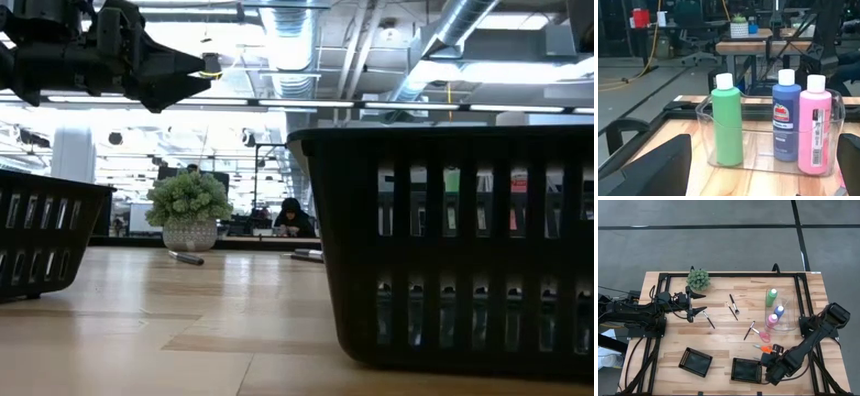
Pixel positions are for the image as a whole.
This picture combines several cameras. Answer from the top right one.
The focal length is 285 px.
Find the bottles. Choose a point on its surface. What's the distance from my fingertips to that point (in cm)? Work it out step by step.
Where the fingertips would meet: at (770, 146), depth ~ 11.0 cm
Bottles: at (787, 115), depth ~ 48.6 cm
Forward = object depth - fingertip depth = 48.6 - 11.0 = 37.6 cm
Right of the fingertips ~ 6.5 cm
Down from the fingertips ~ 1.3 cm
Total distance = sqrt(forward**2 + right**2 + down**2) = sqrt(37.6**2 + 6.5**2 + 1.3**2) = 38.2 cm
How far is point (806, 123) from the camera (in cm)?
45.7
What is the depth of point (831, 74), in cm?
64.1
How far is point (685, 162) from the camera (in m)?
0.095
